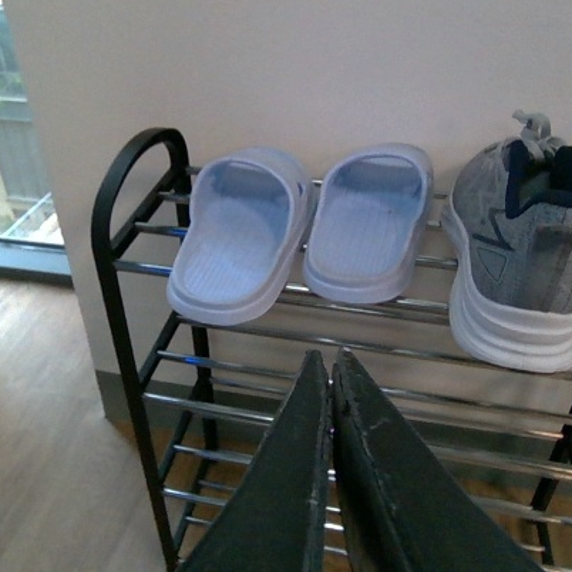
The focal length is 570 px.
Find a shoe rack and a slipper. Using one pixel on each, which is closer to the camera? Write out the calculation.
Shoe rack: pixel (202, 434), depth ≈ 85.2 cm
Slipper: pixel (376, 192), depth ≈ 48.9 cm
Compare the depths: 48.9 < 85.2
Closer: slipper
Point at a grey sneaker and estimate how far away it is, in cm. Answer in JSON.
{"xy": [515, 224], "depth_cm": 34.3}
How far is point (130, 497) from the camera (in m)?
0.877
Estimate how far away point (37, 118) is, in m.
0.608
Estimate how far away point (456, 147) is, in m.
0.519
